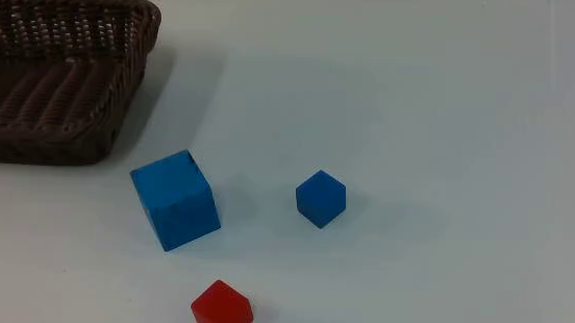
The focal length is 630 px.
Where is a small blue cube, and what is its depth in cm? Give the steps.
Pixel: (320, 194)
Edge pixels: (302, 213), (340, 182)
Apparent size = √((340 − 302)² + (213 − 182)²) = 49 px
Real size ≈ 4.0 cm
Distance = focal length × real size ÷ apparent size = 630 × 4.0 ÷ 49 = 51.4 cm
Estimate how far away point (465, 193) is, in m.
0.524
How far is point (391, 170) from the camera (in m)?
0.547
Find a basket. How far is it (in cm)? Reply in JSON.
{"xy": [64, 55], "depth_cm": 65.5}
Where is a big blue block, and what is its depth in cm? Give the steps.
Pixel: (172, 187)
Edge pixels: (160, 161), (194, 238)
Apparent size = √((194 − 160)² + (238 − 161)²) = 84 px
Real size ≈ 6.6 cm
Distance = focal length × real size ÷ apparent size = 630 × 6.6 ÷ 84 = 49.5 cm
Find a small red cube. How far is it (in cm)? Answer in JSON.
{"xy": [223, 312], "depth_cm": 43.1}
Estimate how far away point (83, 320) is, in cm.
46.5
